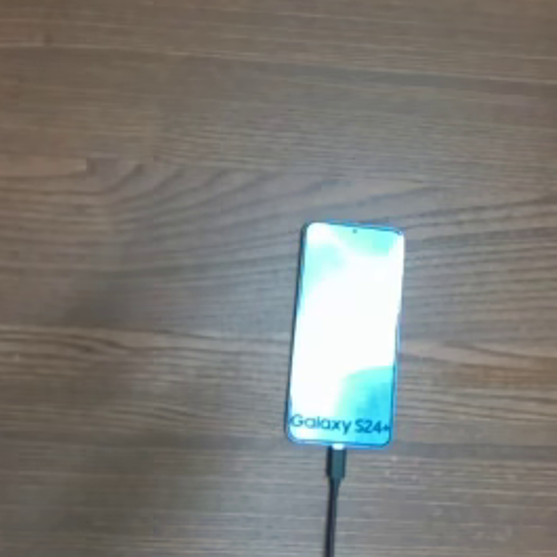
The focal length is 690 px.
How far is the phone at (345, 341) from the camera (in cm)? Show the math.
Real size ≈ 15.7 cm
Edge pixels: (337, 443), (355, 223)
Apparent size = √((355 − 337)² + (443 − 223)²) = 221 px
Depth = focal length × real size ÷ apparent size = 690 × 15.7 ÷ 221 = 49.0 cm
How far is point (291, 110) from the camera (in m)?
0.530
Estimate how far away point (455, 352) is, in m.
0.508
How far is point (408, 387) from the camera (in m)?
0.499
